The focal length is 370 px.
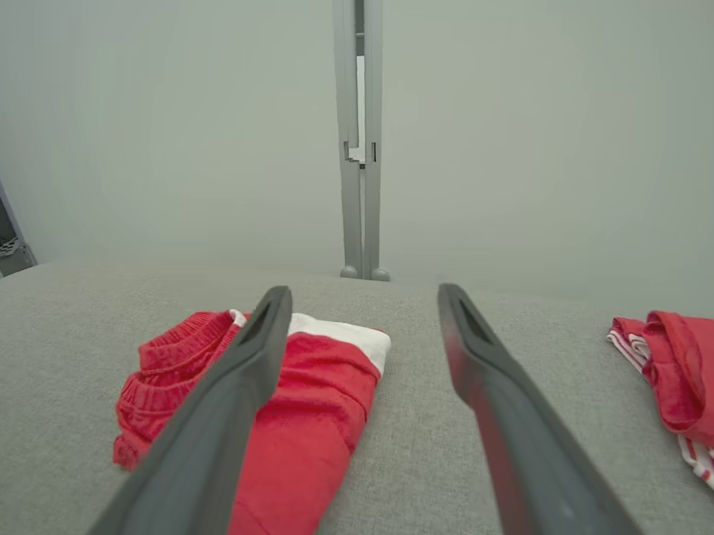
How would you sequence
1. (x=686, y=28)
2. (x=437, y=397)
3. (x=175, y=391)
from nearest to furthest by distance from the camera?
(x=175, y=391), (x=437, y=397), (x=686, y=28)

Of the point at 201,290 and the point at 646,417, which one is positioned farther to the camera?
the point at 201,290

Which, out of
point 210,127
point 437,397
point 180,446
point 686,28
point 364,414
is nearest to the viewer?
point 180,446

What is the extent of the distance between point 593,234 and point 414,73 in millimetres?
423

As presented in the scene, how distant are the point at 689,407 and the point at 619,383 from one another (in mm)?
51

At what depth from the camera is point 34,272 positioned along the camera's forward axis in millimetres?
538

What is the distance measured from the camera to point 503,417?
0.070m

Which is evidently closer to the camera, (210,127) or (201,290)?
(201,290)

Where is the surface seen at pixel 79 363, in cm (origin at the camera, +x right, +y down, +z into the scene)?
(-25.7, 8.9, 33.0)

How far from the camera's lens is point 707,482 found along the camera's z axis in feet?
0.709

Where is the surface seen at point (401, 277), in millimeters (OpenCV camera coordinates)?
(93, 22, 790)

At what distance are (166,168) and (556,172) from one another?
2.597ft

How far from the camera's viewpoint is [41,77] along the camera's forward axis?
790 mm

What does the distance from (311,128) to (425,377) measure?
55.1 centimetres

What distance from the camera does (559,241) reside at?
26.73 inches

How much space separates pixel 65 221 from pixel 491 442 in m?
1.212

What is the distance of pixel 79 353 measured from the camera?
1.128ft

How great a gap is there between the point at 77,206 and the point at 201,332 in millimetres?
911

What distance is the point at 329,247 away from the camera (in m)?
0.801

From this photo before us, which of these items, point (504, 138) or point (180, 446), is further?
point (504, 138)

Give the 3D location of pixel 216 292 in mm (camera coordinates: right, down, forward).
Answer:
(-172, 31, 447)

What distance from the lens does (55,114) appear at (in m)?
0.822

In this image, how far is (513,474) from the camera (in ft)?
0.204
